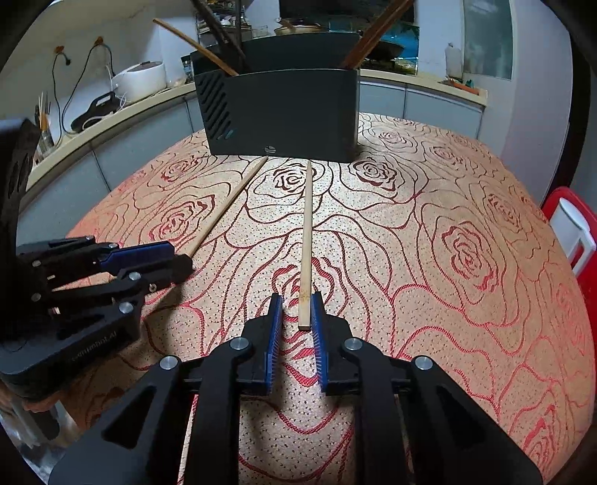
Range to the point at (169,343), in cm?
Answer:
Depth: 11.4 cm.
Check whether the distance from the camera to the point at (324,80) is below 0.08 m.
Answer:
nope
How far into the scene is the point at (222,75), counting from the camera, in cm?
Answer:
That's 21.3 cm.
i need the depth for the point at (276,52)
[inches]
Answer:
8.3 in, roughly.
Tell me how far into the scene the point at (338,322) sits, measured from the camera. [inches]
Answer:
Its depth is about 3.7 in.
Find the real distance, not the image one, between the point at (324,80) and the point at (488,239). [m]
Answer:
Approximately 0.226 m.
